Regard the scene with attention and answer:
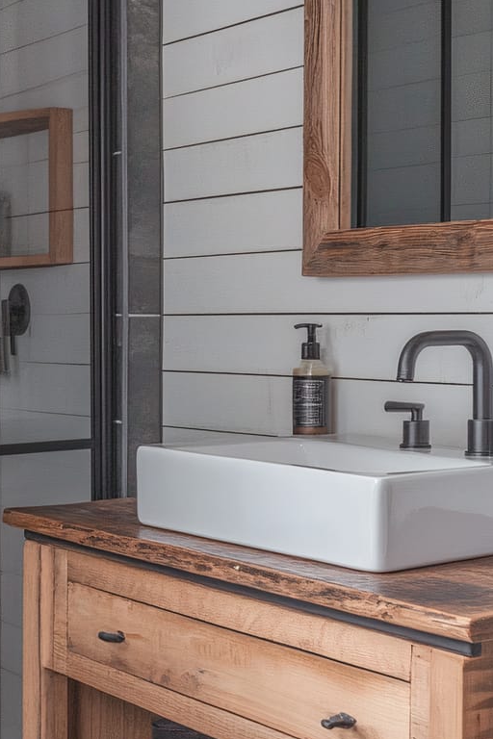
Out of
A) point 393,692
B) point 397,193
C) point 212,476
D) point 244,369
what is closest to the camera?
point 393,692

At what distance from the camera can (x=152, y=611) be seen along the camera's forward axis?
1.59 metres

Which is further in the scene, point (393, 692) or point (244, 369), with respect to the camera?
point (244, 369)

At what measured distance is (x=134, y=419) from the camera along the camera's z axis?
248cm

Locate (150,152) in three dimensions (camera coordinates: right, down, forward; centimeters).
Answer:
(-19, -44, 249)

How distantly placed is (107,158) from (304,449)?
908 millimetres

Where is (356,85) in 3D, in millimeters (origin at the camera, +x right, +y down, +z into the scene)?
(180, -464, 1987)

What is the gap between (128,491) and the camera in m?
2.50

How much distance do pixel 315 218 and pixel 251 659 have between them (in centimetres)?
87

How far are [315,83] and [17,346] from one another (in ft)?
2.57

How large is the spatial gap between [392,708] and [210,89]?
1.45 metres

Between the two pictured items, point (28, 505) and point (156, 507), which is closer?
point (156, 507)

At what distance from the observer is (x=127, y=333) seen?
247cm

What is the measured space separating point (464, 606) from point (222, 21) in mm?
1476

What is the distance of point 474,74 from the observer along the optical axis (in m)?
1.78

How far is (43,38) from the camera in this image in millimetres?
2418

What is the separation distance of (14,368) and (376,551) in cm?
125

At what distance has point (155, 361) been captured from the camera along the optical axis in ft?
8.23

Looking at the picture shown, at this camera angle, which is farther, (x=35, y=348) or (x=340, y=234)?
(x=35, y=348)

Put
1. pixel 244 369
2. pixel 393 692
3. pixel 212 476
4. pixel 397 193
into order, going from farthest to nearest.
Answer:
1. pixel 244 369
2. pixel 397 193
3. pixel 212 476
4. pixel 393 692

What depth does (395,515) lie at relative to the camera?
4.31ft

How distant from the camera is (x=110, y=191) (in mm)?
2495

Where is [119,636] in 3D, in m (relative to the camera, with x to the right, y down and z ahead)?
(-0.17, 0.35, 1.64)
